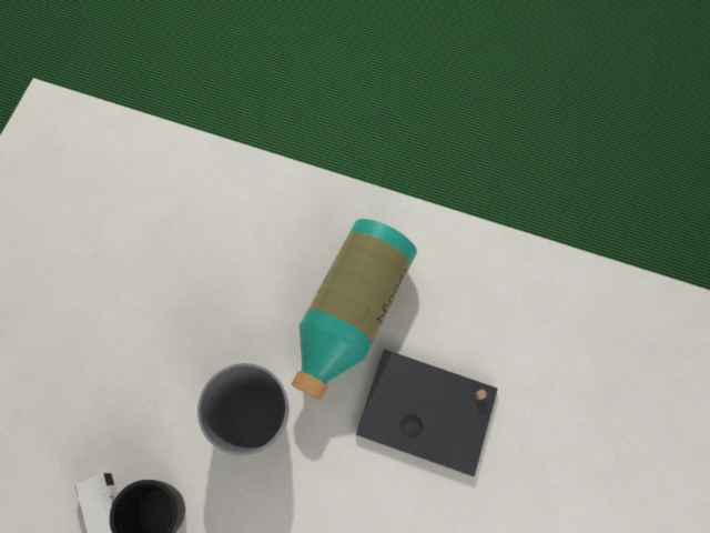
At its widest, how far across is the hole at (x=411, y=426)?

2cm

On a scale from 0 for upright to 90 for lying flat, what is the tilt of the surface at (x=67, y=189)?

90°

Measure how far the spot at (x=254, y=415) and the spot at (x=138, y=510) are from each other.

12cm

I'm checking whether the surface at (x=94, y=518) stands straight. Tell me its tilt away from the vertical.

90°

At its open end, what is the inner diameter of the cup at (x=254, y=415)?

7cm

